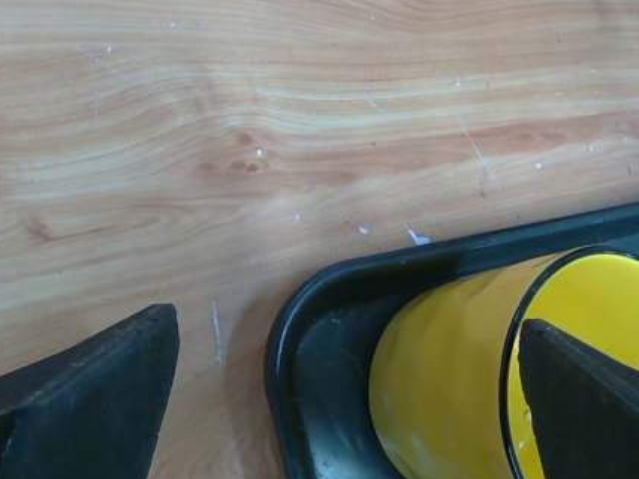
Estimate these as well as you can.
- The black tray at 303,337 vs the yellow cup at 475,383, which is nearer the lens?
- the yellow cup
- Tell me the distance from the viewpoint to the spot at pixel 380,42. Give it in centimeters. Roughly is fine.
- about 26 centimeters
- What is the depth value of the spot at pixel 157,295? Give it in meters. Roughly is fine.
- about 0.20 meters
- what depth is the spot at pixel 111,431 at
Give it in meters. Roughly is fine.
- about 0.11 meters
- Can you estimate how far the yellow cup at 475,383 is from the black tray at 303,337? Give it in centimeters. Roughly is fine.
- about 8 centimeters
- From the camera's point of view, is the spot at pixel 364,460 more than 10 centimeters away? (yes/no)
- yes
